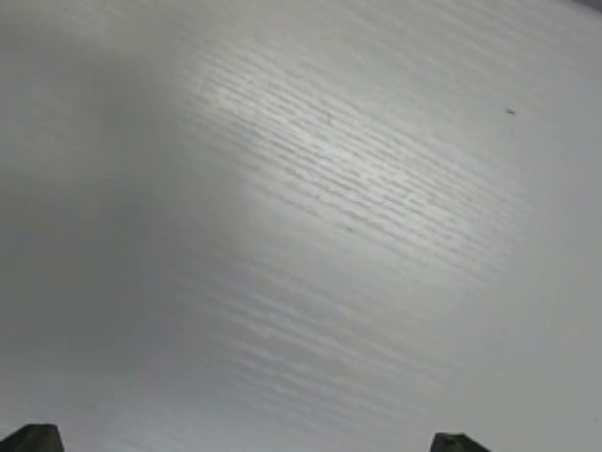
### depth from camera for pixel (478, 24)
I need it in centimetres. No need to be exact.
27 centimetres.

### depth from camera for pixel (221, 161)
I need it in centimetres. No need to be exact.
27 centimetres.

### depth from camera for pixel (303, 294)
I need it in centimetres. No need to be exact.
28 centimetres.

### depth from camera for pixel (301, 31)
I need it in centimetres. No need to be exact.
26 centimetres.

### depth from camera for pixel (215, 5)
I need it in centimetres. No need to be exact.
26 centimetres.

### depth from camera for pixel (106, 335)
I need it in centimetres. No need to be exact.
27 centimetres.

